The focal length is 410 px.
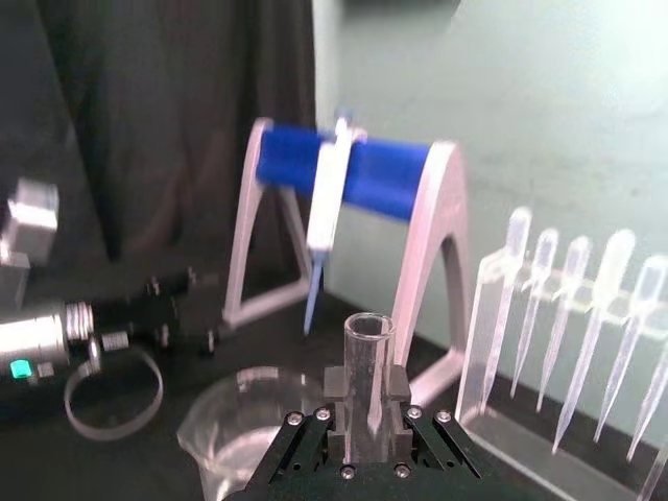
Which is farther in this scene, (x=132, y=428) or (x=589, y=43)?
(x=589, y=43)

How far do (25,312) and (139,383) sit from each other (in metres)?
0.164

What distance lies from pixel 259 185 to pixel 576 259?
38.9 centimetres

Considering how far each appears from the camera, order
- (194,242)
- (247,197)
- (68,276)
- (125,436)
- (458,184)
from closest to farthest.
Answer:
(458,184)
(125,436)
(247,197)
(68,276)
(194,242)

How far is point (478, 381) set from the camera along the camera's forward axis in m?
0.401

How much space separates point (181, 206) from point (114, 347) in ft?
1.701

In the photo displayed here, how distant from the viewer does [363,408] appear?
0.144 meters

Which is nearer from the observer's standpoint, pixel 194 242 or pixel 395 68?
pixel 395 68

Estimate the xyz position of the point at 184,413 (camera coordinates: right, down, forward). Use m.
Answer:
(-0.160, 0.174, 0.438)

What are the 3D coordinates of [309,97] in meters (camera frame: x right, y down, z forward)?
(-0.053, -0.341, 0.909)

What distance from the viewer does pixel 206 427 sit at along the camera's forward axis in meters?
0.284

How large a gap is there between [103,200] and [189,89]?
26.6 centimetres

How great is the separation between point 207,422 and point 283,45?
774 millimetres

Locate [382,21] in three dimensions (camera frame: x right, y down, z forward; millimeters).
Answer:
(96, -449, 797)

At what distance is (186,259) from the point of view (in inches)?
31.45

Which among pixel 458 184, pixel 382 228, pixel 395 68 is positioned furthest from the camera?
pixel 382 228

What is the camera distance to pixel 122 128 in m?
0.737

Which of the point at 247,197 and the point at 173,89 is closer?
the point at 247,197

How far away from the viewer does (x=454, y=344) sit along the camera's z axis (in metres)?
0.495

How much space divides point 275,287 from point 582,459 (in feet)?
1.614

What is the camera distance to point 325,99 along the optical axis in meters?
0.950

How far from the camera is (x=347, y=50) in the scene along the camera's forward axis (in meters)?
0.874

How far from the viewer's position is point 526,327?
1.132ft
